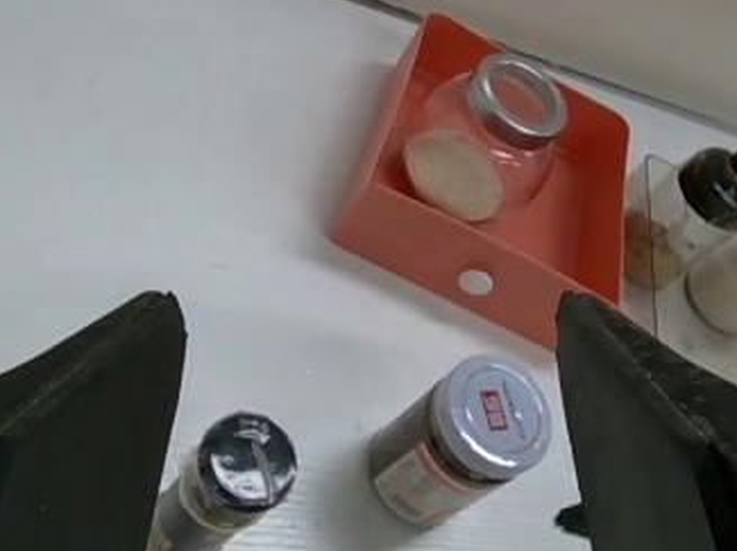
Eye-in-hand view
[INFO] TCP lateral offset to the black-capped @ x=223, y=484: 6.4 cm to the left
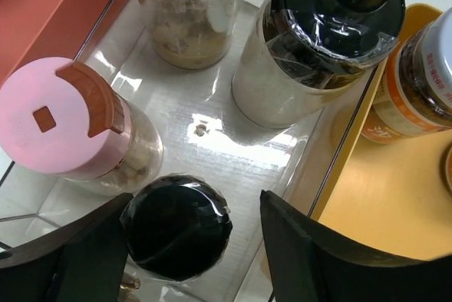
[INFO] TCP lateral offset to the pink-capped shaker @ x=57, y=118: 5.2 cm to the left
